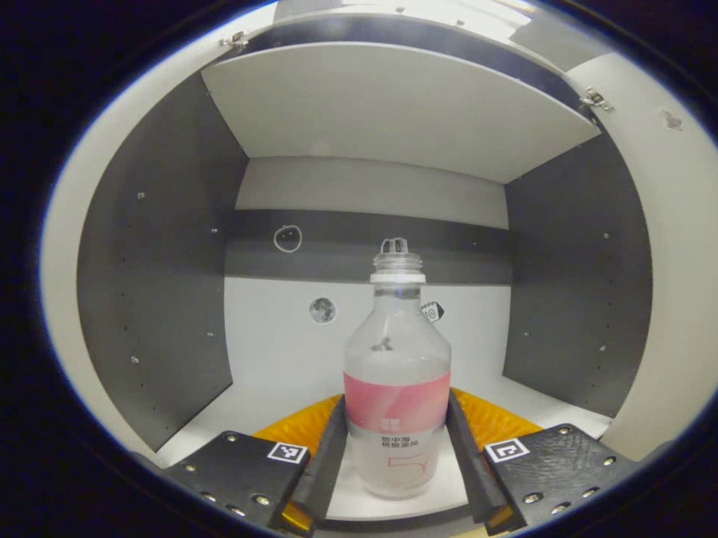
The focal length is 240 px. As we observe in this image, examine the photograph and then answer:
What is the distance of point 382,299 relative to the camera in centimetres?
11.6

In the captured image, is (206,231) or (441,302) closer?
(206,231)

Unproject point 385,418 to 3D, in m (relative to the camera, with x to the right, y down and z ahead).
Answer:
(0.011, 0.085, 0.098)

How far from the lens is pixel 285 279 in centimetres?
35.4

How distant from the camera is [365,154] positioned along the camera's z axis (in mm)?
366

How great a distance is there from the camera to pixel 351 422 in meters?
0.112

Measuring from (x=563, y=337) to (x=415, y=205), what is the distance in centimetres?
34.5

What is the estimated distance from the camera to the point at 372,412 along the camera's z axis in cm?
10.1

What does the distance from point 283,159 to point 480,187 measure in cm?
37.6

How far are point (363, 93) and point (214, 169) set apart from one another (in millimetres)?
220

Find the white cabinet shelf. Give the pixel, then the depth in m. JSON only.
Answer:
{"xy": [269, 373], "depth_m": 0.337}

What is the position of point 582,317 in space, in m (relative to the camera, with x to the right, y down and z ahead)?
(0.304, 0.076, 0.215)

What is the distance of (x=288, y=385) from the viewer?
1.108 feet

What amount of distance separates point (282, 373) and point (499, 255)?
45.2 cm

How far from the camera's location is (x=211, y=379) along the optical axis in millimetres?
257

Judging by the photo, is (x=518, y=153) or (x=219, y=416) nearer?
(x=219, y=416)

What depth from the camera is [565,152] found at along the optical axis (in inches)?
8.89

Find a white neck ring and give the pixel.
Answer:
(398, 279)

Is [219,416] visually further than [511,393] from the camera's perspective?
No
